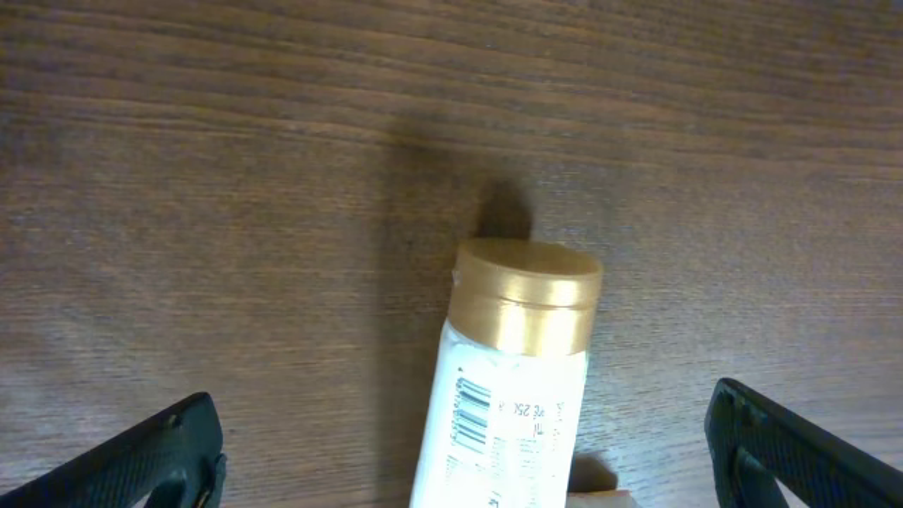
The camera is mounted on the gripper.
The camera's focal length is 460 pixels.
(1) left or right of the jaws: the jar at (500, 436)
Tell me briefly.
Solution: Easy: right.
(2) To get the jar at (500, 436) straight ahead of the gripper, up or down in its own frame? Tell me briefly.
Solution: It's down in the gripper's frame.
